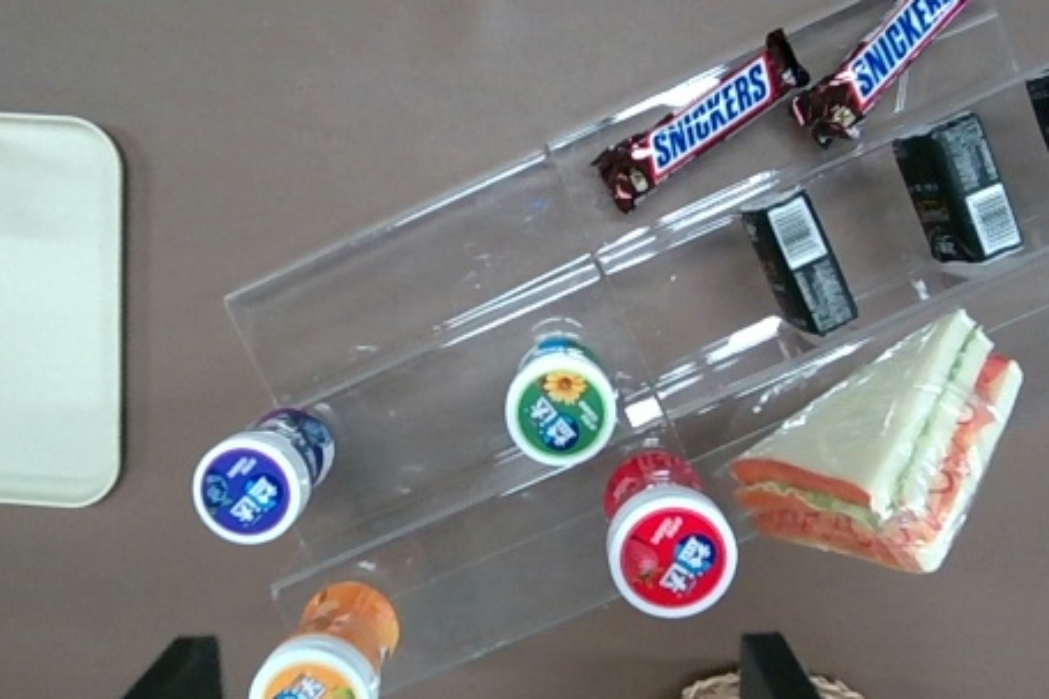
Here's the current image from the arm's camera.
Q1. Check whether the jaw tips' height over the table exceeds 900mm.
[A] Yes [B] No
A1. [B] No

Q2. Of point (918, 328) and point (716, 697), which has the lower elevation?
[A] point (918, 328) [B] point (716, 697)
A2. [B] point (716, 697)

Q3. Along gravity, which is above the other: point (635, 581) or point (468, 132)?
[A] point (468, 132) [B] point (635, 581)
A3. [B] point (635, 581)

